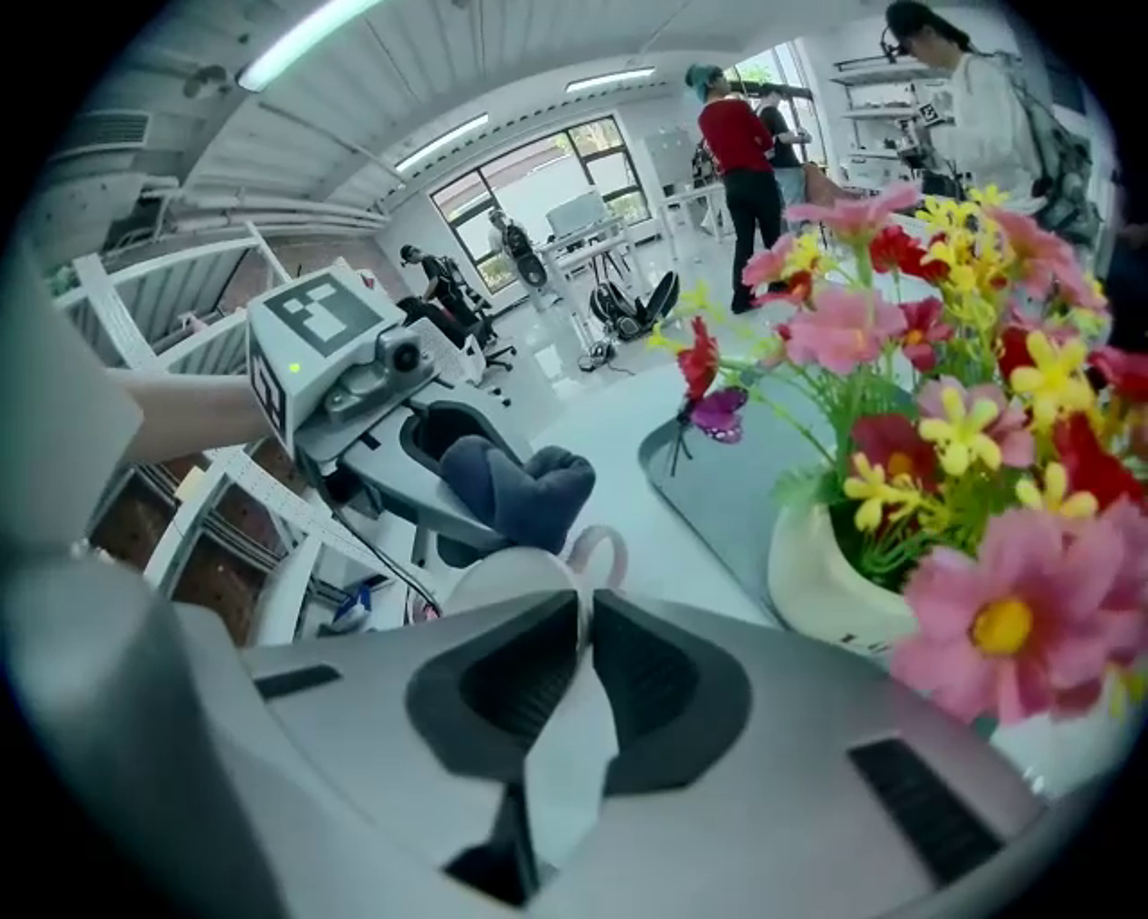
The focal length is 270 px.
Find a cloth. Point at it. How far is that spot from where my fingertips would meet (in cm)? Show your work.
Where the fingertips would meet: pixel (566, 582), depth ≈ 10.7 cm
Cloth: pixel (531, 505), depth ≈ 12.4 cm
Ahead = object depth - fingertip depth = 12.4 - 10.7 = 1.7 cm
Right of the fingertips ≈ -1.7 cm
Down from the fingertips ≈ -2.9 cm
Straight-line distance = √(ahead² + right² + down²) = √(1.7² + (-1.7)² + (-2.9)²) = 3.8 cm
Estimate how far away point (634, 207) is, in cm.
345.2
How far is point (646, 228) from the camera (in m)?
3.54
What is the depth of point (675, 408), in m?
0.28
